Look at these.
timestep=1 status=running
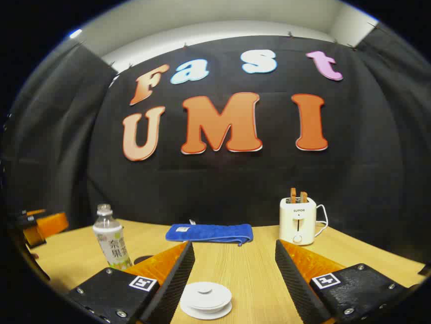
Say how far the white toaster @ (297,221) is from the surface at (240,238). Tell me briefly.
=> Around 20.9 cm, point to point.
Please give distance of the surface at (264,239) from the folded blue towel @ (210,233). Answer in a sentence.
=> My estimate is 20.3 cm.
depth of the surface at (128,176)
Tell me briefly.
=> Maybe 79.3 cm.
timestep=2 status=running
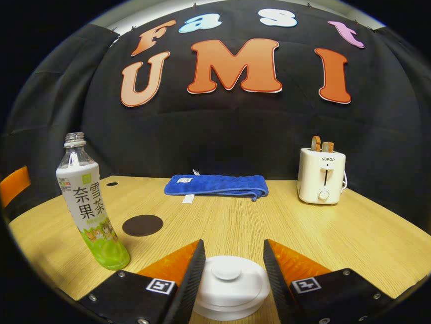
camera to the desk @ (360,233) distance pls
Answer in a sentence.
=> Its depth is about 19.1 cm.
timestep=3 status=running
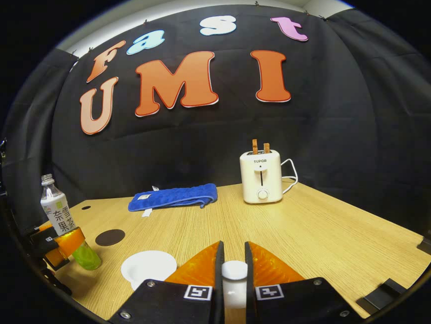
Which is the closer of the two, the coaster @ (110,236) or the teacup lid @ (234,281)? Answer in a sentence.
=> The teacup lid is closer to the camera.
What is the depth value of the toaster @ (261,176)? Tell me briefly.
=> Roughly 45.3 cm.
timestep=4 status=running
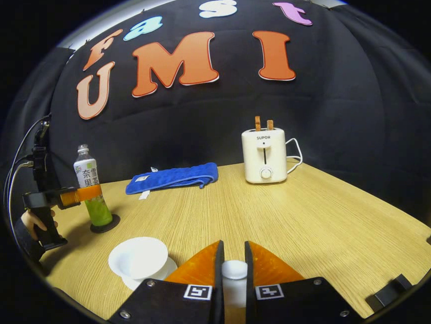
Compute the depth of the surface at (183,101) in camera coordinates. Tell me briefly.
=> About 62.0 cm.
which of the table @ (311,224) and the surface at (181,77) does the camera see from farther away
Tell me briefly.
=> The surface at (181,77).
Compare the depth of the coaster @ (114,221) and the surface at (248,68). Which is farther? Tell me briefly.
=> Probably the surface at (248,68).
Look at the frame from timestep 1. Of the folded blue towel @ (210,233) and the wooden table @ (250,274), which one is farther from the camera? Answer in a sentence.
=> It's the folded blue towel.
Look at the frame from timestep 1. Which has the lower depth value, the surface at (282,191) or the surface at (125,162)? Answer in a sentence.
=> That would be the surface at (282,191).
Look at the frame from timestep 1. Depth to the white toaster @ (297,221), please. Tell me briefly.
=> Approximately 42.3 cm.
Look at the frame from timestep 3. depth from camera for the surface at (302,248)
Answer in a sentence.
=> It's roughly 20.8 cm from the lens.
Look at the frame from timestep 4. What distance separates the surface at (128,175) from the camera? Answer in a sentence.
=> It's about 72.3 cm away.
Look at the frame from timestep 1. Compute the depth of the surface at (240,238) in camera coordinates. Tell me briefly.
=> Close to 49.7 cm.
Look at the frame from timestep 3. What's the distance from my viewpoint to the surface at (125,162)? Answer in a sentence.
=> Its depth is about 70.0 cm.
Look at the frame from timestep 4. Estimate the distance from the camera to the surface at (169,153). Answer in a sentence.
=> It's 69.2 cm away.
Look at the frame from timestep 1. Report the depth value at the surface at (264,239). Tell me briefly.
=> Somewhere near 49.1 cm.
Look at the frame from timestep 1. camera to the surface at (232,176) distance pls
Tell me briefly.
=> Approximately 72.0 cm.
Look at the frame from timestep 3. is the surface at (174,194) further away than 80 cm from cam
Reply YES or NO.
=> NO.
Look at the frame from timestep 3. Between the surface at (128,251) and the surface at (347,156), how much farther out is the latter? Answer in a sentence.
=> The surface at (347,156) is 30.0 cm farther back.
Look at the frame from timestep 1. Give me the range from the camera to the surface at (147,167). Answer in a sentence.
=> The camera is 78.6 cm from the surface at (147,167).
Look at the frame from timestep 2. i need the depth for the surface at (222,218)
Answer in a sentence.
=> It's roughly 34.5 cm from the lens.
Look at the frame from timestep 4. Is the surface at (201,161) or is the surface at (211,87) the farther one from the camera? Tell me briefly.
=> Looks like the surface at (201,161).
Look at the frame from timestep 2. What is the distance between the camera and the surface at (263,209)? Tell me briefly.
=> 38.9 cm.
